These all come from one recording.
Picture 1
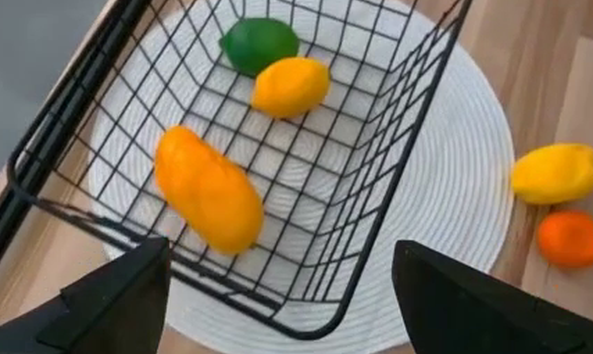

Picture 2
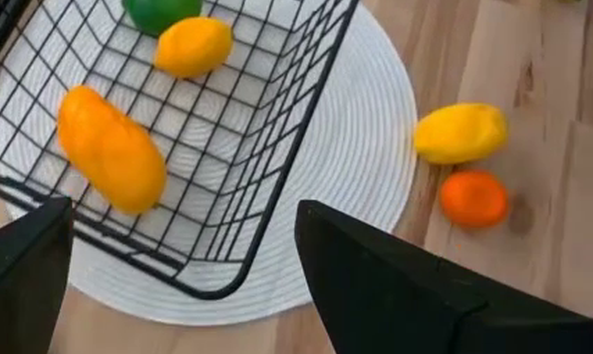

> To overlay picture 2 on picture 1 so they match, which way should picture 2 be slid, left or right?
Right
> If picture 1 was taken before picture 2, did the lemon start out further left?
No
